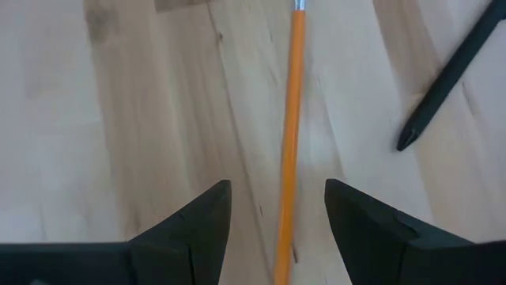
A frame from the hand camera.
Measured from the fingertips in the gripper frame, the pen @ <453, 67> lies 10 cm right, 5 cm up and 6 cm forward.
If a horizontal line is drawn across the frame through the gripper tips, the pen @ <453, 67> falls above it.
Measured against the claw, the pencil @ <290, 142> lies right.
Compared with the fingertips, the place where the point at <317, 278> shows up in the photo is lower.
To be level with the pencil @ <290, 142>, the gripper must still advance 4 cm.
